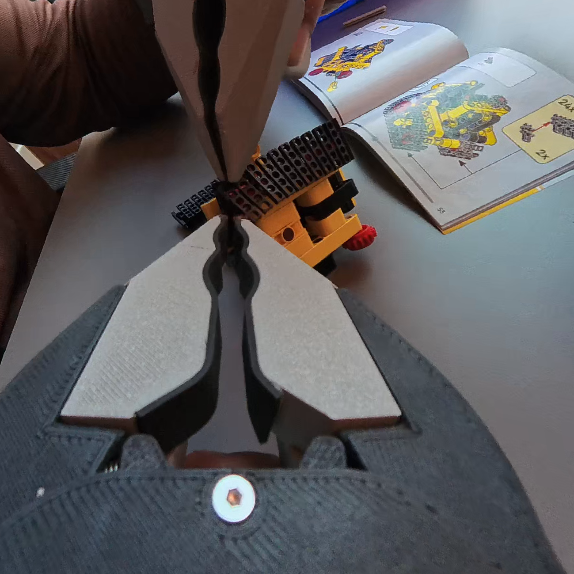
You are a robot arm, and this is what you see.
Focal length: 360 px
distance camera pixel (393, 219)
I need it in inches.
about 8.2 in

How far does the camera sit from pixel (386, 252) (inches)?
about 7.8 in

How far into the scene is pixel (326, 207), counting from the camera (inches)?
about 6.6 in

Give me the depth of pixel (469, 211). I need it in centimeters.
about 19.6 cm

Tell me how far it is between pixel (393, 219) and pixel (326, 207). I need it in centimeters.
about 5.6 cm

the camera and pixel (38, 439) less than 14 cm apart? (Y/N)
Y

